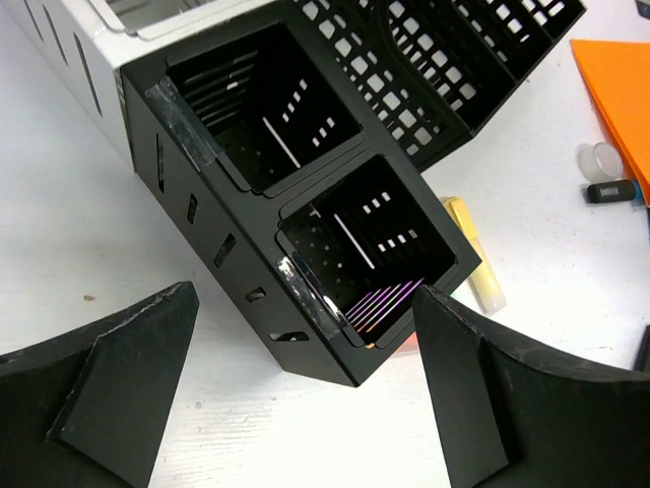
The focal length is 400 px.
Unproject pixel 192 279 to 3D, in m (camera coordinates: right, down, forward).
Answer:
(-0.093, 0.023, 0.298)

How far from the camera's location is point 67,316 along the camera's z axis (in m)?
0.26

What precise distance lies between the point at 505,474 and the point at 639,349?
1.647ft

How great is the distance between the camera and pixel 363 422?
31.9cm

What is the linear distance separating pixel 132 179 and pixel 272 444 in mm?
223

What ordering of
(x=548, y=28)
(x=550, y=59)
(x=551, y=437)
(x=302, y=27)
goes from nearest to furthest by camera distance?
(x=551, y=437) < (x=302, y=27) < (x=548, y=28) < (x=550, y=59)

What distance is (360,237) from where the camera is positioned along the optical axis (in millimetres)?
298

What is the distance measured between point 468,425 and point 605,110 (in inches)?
23.26

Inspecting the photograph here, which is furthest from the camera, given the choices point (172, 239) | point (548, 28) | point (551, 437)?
point (548, 28)

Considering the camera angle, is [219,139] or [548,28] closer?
[219,139]

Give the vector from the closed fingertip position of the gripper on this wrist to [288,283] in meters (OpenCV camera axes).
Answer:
(-0.008, 0.000, 0.038)

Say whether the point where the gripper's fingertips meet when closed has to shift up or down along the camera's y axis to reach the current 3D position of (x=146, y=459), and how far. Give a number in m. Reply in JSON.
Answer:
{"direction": "down", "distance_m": 0.042}

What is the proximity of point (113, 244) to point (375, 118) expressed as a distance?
200mm

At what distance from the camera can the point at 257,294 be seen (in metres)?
0.23

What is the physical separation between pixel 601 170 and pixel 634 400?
1.777 ft

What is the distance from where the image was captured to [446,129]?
12.82 inches

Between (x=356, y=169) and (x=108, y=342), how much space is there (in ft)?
0.51

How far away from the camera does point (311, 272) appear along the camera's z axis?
0.19 metres

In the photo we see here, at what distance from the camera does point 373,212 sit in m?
0.27

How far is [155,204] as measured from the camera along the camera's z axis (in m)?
0.30

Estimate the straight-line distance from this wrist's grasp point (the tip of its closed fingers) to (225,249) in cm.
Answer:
9.4

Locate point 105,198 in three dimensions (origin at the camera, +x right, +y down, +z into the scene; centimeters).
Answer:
(-15.4, -3.6, 28.8)

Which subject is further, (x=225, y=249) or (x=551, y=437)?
(x=225, y=249)

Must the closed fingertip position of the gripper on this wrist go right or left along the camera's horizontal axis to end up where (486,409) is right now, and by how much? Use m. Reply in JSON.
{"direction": "right", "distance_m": 0.042}

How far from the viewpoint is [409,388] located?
0.34m

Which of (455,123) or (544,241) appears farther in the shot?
(544,241)

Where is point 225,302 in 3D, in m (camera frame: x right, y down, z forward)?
(-0.069, 0.041, 0.302)
